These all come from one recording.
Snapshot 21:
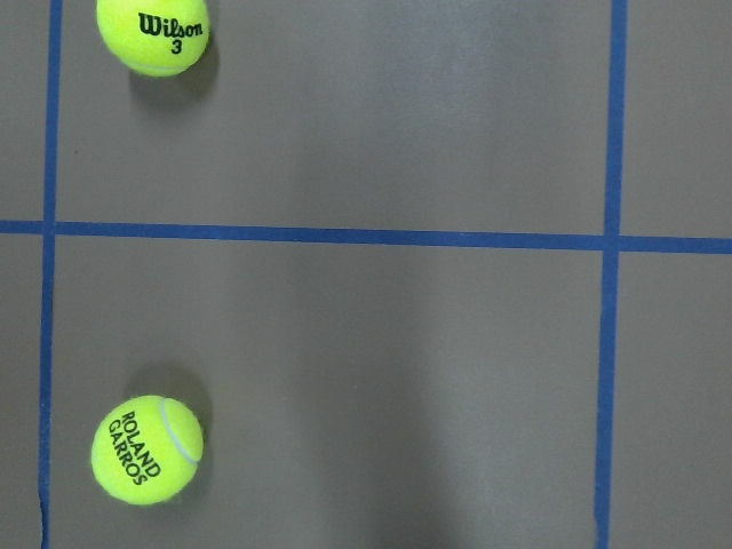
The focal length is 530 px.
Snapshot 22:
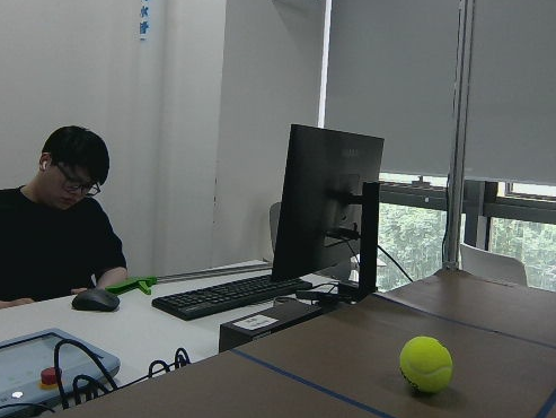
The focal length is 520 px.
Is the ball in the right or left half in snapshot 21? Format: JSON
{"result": "left"}

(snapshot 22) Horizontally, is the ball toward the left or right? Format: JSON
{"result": "right"}

